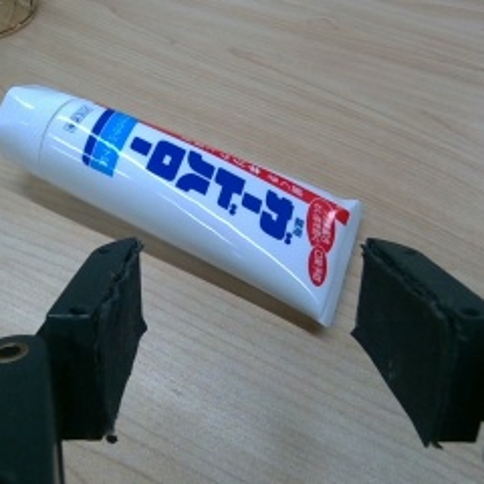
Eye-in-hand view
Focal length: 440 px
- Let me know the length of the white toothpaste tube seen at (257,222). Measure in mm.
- 152 mm
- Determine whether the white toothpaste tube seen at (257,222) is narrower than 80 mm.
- Yes
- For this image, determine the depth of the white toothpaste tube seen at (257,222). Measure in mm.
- 165 mm
